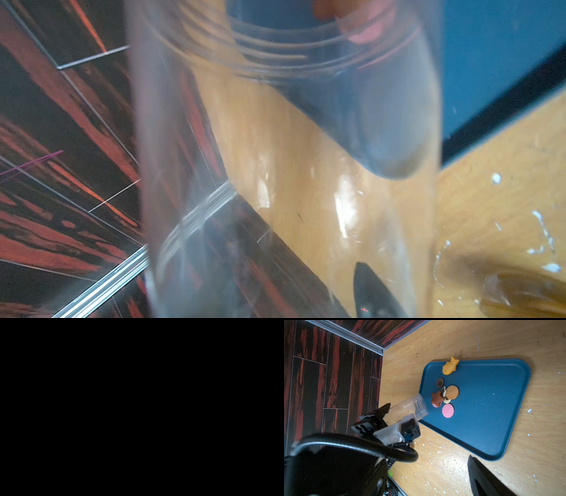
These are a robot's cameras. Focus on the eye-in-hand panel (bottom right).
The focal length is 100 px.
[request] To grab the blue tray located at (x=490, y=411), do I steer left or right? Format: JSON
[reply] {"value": "right"}
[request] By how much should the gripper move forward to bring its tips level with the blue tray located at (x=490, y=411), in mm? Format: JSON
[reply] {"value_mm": 151}
